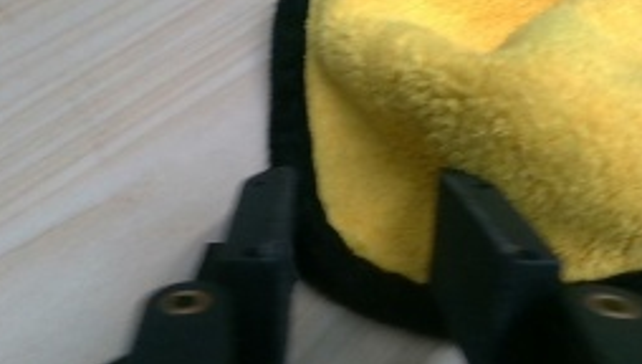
(1) What's the depth to the spot at pixel <97, 284>?
Solution: Approximately 0.111 meters.
(2) At what distance from the camera does the spot at pixel <352, 109> appear?
Solution: Approximately 0.107 meters.
(3) At what distance from the camera does the spot at pixel <562, 104> appear?
Solution: Approximately 0.083 meters.
(4) What's the extra depth of the spot at pixel <165, 89> beyond the spot at pixel <54, 279>?
Solution: Approximately 0.025 meters.
(5) Give me the depth of the spot at pixel <89, 115>.
Solution: Approximately 0.131 meters.
(6) From this vantage point, how far off is the spot at pixel <125, 198>?
Solution: Approximately 0.121 meters.
(7) Judging from the image, how far is the spot at pixel <562, 104> from the spot at pixel <97, 284>?
Solution: Approximately 0.093 meters.
